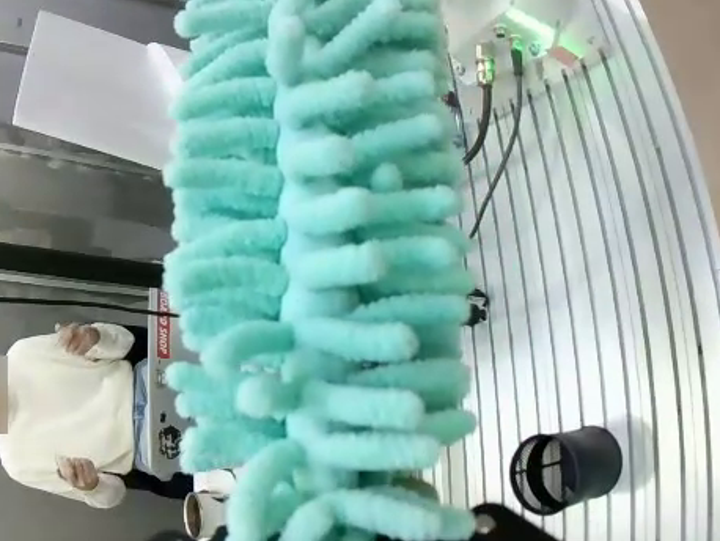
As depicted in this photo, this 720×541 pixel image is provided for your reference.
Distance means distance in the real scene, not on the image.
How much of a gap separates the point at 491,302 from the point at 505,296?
0.92 inches

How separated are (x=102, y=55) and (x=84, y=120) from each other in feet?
1.07

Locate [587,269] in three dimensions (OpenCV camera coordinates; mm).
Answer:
(258, -2, 606)

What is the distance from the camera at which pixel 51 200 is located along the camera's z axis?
7.526ft

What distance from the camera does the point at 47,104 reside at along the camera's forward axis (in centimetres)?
55.5

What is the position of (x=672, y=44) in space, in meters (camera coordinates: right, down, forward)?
(0.265, -0.188, 0.398)

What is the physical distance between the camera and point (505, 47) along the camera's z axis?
2.150 feet

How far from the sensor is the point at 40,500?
1866mm

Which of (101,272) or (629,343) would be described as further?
(629,343)

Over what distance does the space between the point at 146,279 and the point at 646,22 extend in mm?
605

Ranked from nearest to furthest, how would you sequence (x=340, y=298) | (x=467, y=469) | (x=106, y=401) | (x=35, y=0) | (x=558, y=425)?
1. (x=340, y=298)
2. (x=558, y=425)
3. (x=467, y=469)
4. (x=106, y=401)
5. (x=35, y=0)

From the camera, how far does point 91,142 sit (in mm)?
555

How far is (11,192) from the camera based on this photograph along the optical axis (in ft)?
7.18

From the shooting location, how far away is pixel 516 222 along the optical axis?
2.282 ft

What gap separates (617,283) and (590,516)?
25.6 centimetres

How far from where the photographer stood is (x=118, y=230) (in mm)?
2451

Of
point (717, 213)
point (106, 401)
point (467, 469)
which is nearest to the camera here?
point (717, 213)

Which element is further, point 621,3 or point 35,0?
point 35,0

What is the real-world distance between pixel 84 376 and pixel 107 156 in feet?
4.38

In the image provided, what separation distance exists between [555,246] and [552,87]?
204mm

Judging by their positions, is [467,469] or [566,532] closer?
[566,532]

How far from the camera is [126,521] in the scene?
2033 mm

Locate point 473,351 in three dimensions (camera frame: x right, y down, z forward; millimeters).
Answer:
(151, 106, 729)
